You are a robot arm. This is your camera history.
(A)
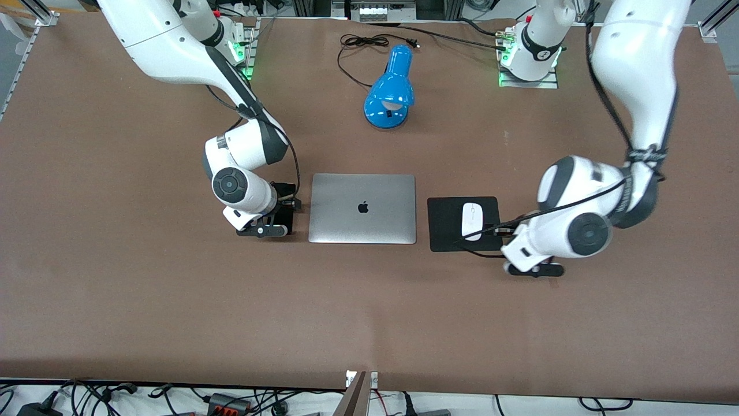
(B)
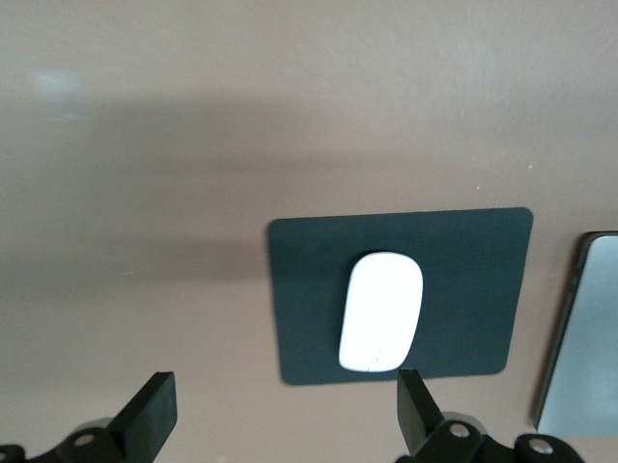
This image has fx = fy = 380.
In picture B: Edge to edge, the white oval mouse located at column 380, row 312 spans 5.9cm.
